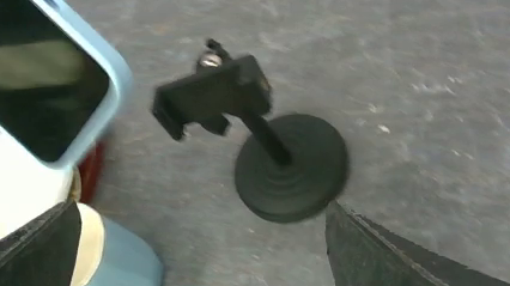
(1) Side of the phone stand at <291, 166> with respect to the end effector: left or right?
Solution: right
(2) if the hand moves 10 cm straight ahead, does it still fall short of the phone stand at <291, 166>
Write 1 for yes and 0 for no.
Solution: 1
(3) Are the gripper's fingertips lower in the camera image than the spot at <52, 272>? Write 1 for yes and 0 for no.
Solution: 0
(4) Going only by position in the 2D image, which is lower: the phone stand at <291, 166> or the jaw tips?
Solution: the jaw tips
